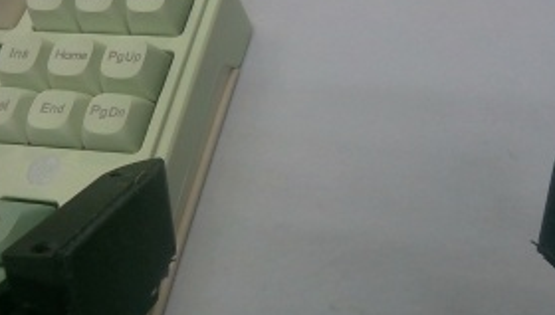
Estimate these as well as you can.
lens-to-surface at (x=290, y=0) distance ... 199 millimetres
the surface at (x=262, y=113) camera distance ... 168 millimetres
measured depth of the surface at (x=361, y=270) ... 129 millimetres
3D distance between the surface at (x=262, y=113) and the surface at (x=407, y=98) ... 55 millimetres
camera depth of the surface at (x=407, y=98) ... 160 millimetres
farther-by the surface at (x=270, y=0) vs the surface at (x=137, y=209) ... 119 millimetres
